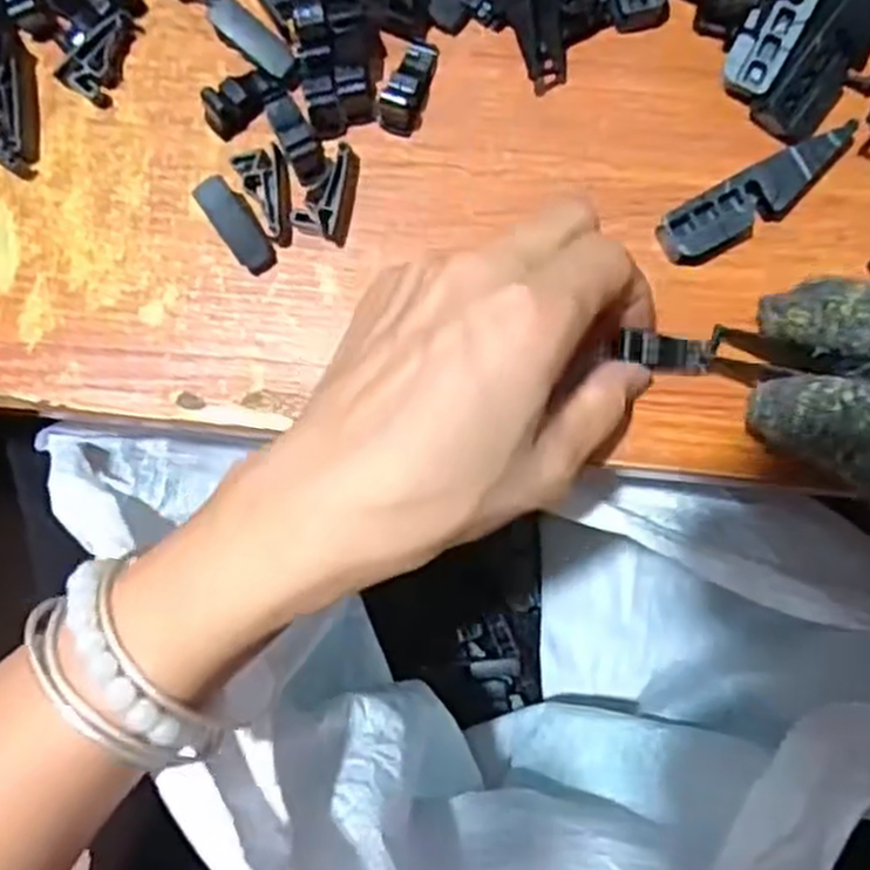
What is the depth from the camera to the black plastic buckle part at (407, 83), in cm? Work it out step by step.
Opposite edges: (420, 42), (391, 133)
Actual size parallel to the image plane ≈ 3.1 cm
Apparent size = sqrt((420 - 391)^2 + (133 - 42)^2) = 96 px
Focal length ≈ 880 px
Distance from the camera = focal length * actual size / apparent size = 880 * 3.1 / 96 = 28.4 cm
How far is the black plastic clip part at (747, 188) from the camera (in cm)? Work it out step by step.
Opposite edges: (657, 240), (858, 127)
Actual size parallel to the image plane ≈ 7.2 cm
Apparent size = sqrt((858 - 657)^2 + (240 - 127)^2) = 231 px
Distance from the camera = focal length * actual size / apparent size = 880 * 7.2 / 231 = 27.4 cm
